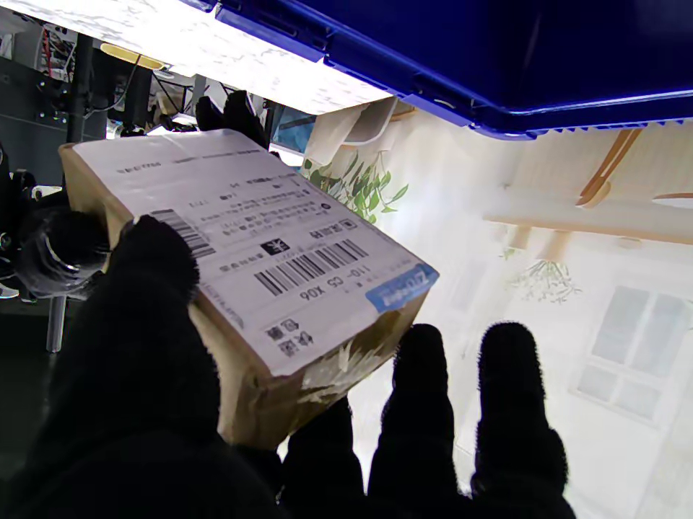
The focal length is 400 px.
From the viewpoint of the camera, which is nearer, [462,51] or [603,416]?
[462,51]

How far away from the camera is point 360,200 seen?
0.84 metres

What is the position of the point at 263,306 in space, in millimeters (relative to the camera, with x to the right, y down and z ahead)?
(-24, 13, 110)

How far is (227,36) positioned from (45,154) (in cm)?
76.7

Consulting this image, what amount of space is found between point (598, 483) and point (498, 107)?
45.2 cm

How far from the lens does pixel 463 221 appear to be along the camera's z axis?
2.368ft

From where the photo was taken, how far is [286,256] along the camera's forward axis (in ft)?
0.42

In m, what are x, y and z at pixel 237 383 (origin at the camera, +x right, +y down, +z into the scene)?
(-0.028, 0.032, 0.098)

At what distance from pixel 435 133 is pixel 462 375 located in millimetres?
434

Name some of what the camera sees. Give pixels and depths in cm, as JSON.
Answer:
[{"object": "printed shipping label", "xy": [268, 252], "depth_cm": 12.8}]

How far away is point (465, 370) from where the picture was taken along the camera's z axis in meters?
0.63

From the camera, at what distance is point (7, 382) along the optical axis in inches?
130.67

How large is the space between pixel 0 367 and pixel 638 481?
4725 mm

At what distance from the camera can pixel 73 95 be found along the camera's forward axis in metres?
1.00

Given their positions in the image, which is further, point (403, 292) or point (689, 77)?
point (689, 77)

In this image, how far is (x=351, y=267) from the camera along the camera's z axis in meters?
0.13

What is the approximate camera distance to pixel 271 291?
11.5 centimetres

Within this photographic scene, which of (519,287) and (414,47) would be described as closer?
(414,47)
